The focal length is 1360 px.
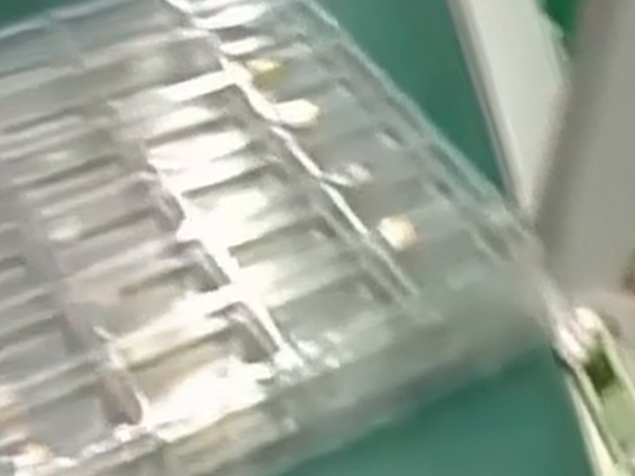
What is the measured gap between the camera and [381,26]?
0.76 meters

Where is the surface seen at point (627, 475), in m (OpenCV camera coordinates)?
(0.120, 0.092, 0.522)

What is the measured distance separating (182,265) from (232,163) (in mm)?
64

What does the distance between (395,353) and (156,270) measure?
100 millimetres

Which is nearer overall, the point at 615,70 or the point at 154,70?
the point at 615,70

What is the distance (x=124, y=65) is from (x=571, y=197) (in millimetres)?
211

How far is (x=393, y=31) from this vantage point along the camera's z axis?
760mm

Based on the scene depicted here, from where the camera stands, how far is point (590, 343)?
1.796 ft

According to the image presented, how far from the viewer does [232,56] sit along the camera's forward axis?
0.63 metres

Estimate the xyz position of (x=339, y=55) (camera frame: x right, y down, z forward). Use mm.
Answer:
(10, -84, 625)

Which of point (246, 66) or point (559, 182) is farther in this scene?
point (246, 66)

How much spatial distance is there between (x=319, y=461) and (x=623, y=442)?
120mm

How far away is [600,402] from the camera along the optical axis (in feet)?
1.76

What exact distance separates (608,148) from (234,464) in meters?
0.19

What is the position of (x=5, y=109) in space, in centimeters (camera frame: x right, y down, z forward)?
(-13.5, -5.6, 59.7)

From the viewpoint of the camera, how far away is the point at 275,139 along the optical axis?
586 mm

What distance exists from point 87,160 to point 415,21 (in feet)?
0.81

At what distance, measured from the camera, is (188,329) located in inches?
20.55

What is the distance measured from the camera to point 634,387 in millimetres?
537

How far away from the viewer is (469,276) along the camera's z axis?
535 mm

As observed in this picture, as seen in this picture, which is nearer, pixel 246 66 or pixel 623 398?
pixel 623 398
